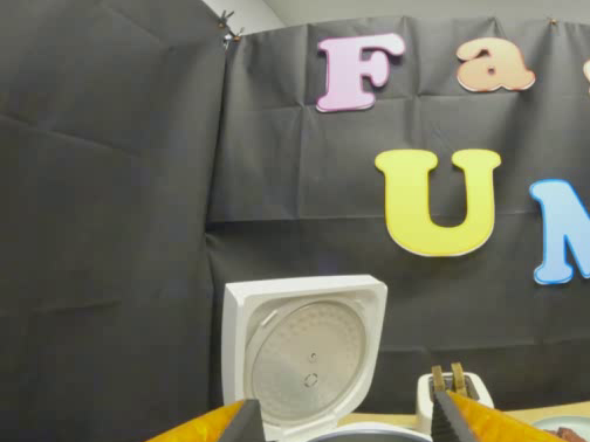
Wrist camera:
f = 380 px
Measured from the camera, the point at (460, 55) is 101.4cm away.
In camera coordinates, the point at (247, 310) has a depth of 41.2cm.
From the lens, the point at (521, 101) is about 91.4cm away.
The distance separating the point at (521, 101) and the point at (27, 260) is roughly 132.9cm.
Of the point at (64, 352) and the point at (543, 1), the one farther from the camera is the point at (543, 1).
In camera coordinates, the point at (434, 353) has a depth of 86.6cm.
